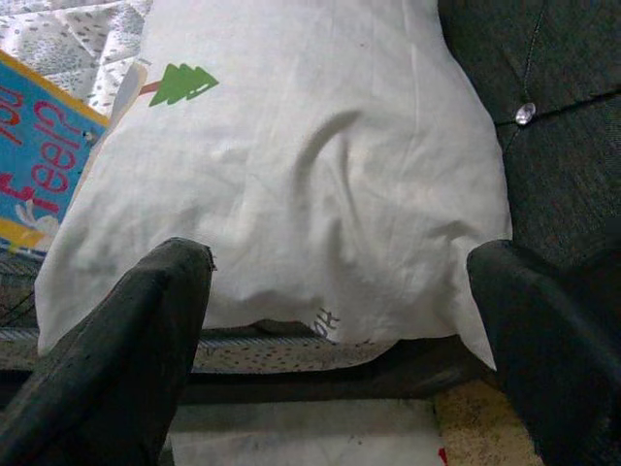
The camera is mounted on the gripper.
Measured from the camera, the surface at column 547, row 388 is 7.1 centimeters away.
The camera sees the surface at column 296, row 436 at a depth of 69.0 centimeters.
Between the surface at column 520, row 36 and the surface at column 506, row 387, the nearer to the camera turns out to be the surface at column 506, row 387.
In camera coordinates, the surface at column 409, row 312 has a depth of 30.3 centimeters.
